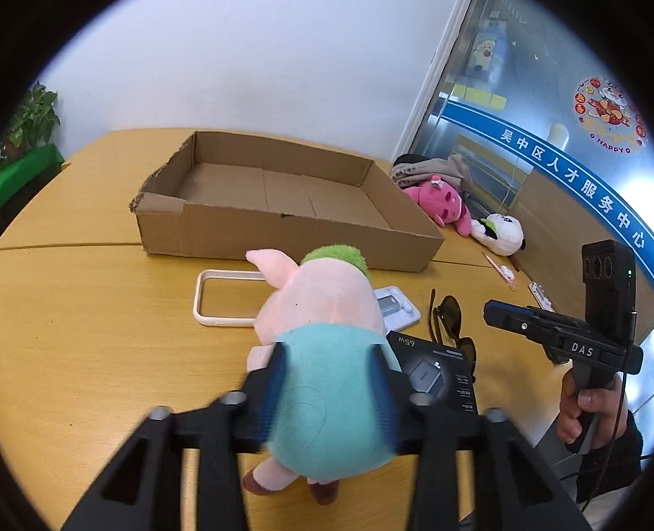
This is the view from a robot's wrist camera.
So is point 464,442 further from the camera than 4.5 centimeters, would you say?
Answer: yes
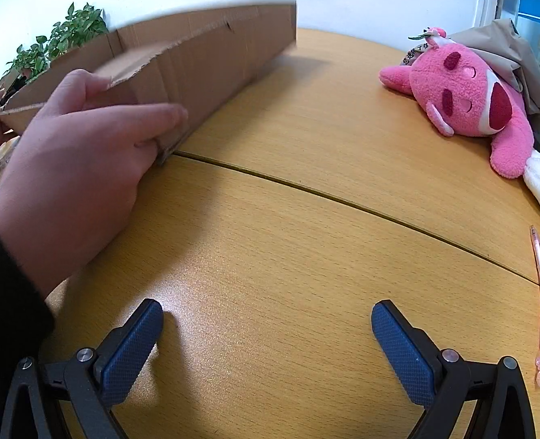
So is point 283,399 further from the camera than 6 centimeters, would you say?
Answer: yes
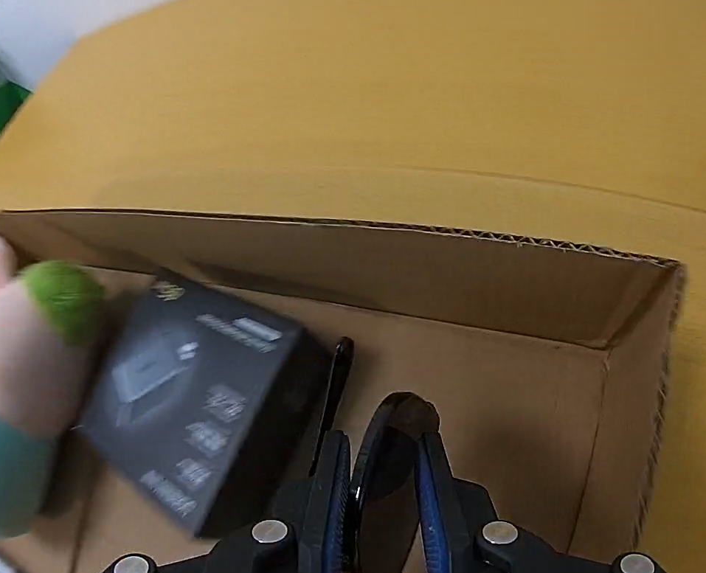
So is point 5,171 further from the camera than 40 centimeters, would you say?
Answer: yes
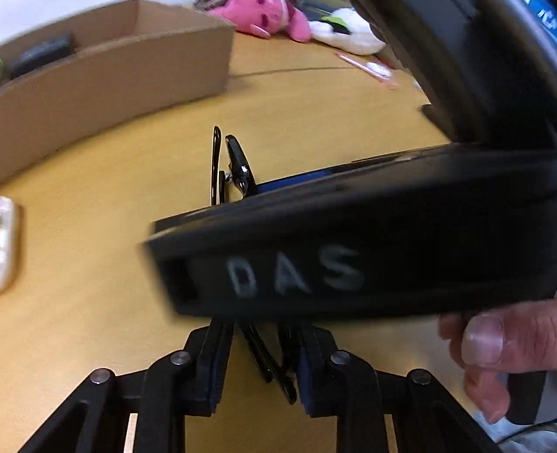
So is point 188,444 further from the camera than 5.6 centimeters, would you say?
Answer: yes
